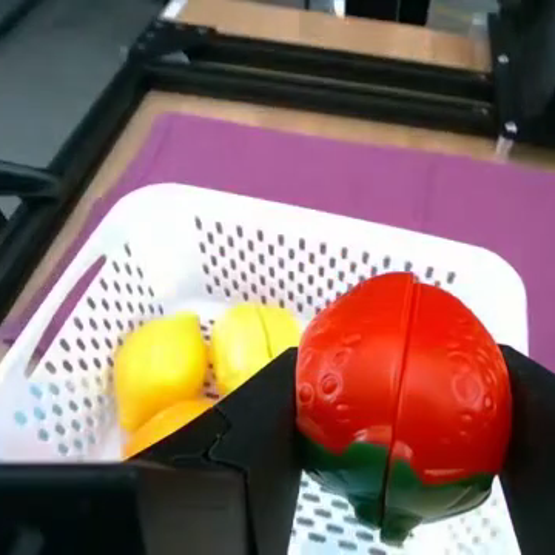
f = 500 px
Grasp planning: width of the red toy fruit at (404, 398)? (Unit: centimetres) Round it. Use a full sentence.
The red toy fruit at (404, 398) is approximately 4 centimetres in width.
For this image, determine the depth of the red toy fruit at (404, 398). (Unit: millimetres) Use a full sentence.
Relative to the camera, the red toy fruit at (404, 398) sits at a depth of 76 millimetres.
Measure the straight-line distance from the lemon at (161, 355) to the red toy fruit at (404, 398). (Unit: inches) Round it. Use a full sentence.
The distance of the lemon at (161, 355) from the red toy fruit at (404, 398) is about 7 inches.
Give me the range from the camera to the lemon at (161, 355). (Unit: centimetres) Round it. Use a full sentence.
In camera coordinates, the lemon at (161, 355) has a depth of 23 centimetres.
